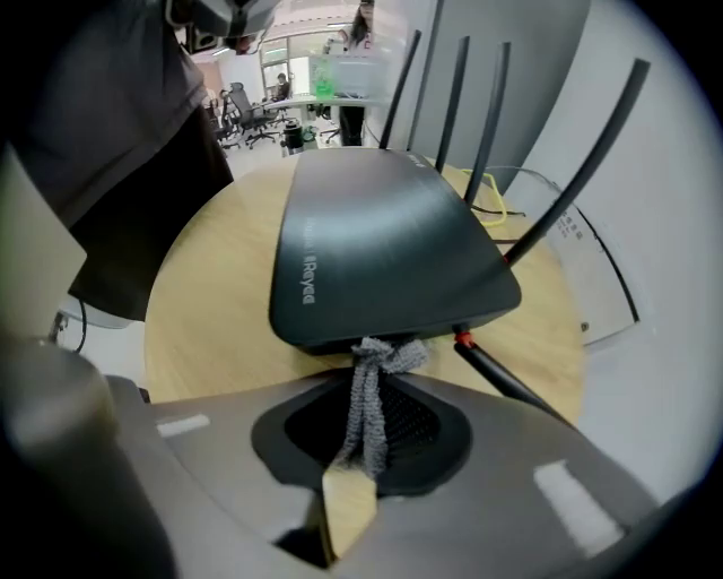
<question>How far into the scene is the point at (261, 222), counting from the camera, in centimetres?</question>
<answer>17.9 centimetres</answer>
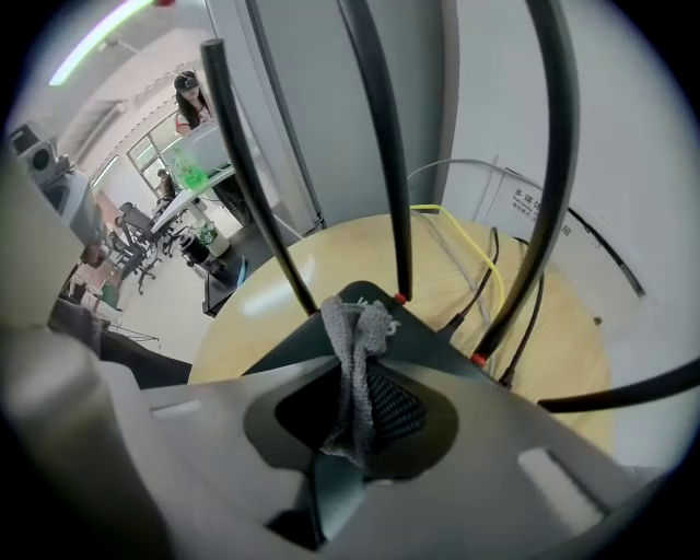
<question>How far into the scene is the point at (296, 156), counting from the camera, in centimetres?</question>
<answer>22.2 centimetres</answer>
